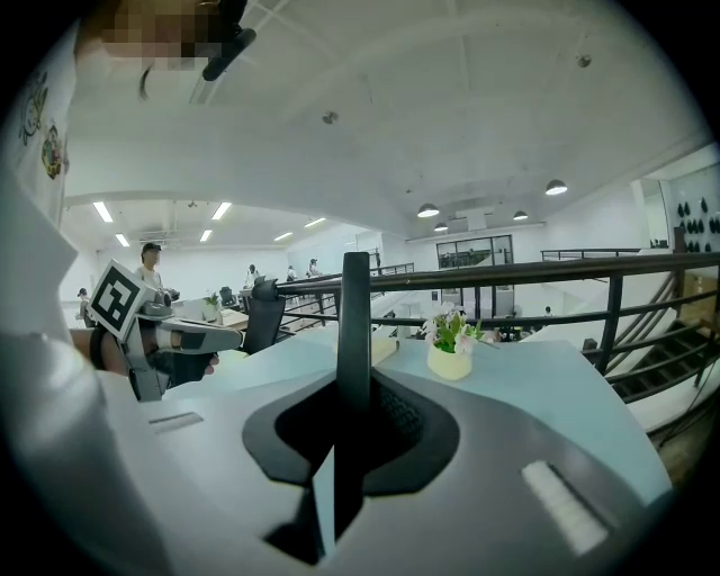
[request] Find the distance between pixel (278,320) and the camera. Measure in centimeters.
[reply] About 106.4 cm
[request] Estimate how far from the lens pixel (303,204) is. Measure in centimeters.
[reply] About 244.6 cm
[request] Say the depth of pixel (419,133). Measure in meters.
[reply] About 2.290 m
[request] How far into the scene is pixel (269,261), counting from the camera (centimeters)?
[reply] About 539.1 cm
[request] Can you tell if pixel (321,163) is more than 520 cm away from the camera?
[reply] No
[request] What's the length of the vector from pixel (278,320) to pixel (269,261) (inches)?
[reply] About 201.7 in
